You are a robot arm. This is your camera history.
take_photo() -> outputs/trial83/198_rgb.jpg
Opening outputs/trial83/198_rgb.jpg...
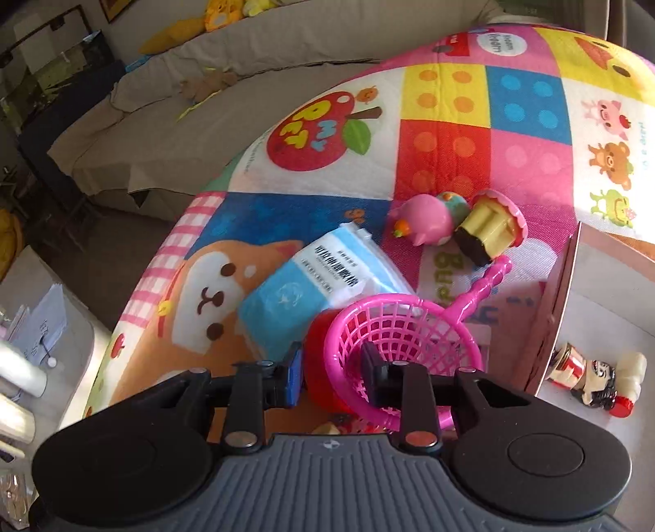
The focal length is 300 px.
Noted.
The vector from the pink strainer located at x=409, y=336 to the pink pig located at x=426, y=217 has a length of 110 mm.
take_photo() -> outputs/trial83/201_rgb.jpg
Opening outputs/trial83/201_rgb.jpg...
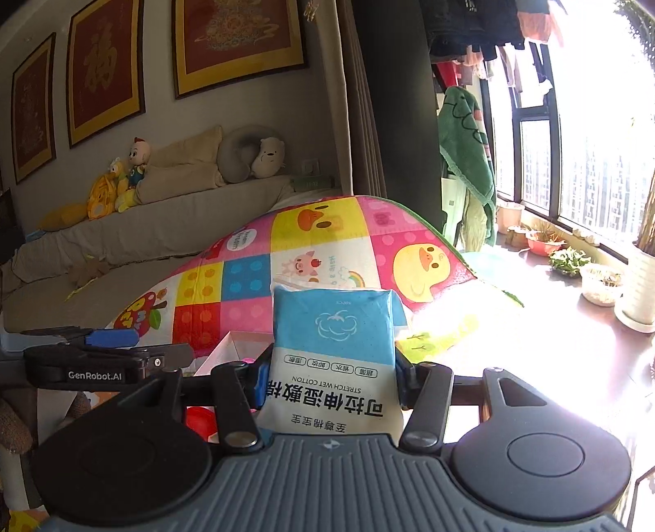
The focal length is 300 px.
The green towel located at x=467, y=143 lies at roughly 1249 mm from the camera.
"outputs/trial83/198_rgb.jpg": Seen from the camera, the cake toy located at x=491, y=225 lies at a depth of 201 mm.
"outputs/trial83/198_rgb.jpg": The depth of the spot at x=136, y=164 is 891 mm.
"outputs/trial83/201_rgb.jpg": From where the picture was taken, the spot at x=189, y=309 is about 541 mm away.
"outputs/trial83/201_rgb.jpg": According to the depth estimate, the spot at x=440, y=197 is 1110 mm from the camera.
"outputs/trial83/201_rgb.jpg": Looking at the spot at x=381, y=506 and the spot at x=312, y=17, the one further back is the spot at x=312, y=17.
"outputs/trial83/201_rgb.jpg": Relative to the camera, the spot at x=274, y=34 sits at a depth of 1094 mm.
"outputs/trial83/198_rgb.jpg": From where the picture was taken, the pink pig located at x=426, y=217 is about 230 mm away.
